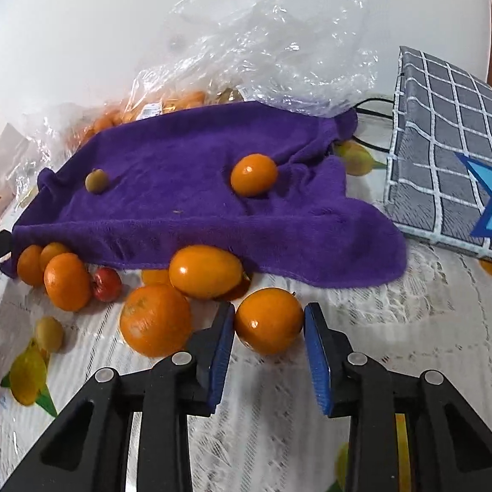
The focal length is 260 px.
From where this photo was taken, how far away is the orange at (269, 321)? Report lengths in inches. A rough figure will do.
Approximately 4 in.
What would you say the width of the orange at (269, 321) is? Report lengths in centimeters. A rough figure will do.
Just about 3 cm.
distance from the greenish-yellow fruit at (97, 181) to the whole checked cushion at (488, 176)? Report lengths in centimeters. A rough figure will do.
About 39 cm, straight-line.
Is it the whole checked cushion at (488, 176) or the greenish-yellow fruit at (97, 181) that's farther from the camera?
The greenish-yellow fruit, it's more distant.
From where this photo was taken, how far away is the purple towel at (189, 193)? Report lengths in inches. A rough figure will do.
Its depth is about 9 in.
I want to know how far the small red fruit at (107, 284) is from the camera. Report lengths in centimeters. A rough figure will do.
About 15 cm from the camera.
